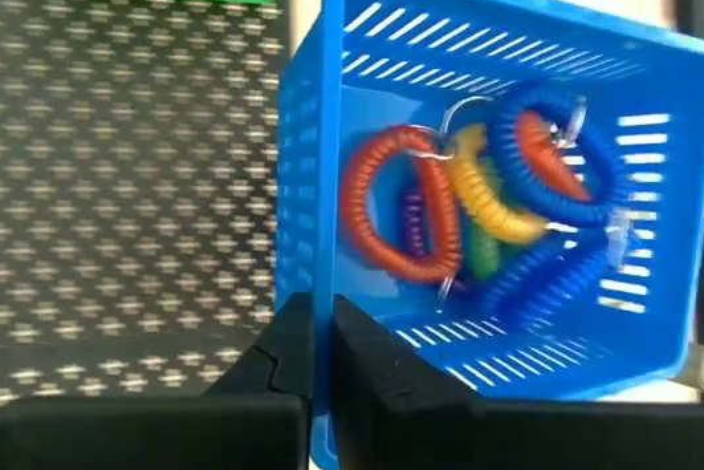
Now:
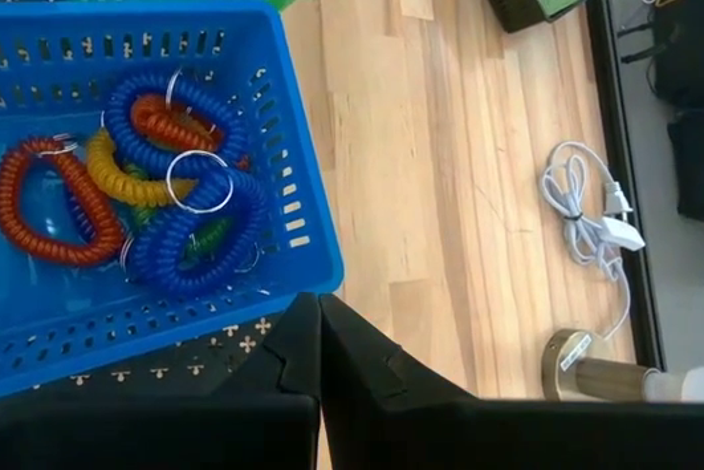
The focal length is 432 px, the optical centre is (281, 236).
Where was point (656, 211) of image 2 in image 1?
out of view
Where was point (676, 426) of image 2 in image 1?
on the gripper
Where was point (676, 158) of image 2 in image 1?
out of view
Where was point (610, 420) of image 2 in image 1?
on the gripper
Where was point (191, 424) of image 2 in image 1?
on the gripper
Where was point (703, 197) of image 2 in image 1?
out of view
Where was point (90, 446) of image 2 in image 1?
on the gripper
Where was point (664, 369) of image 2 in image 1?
out of view
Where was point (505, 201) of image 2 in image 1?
hidden
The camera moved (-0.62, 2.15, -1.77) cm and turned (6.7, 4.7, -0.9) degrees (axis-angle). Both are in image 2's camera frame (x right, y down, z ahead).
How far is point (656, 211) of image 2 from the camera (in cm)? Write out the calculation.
Same point in image 1: out of view, so can't triangulate
Estimated depth ≈ 193.8 cm
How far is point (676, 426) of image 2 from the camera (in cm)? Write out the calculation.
Same point in image 1: it moves with the camera, so can't triangulate
Estimated depth ≈ 3.4 cm
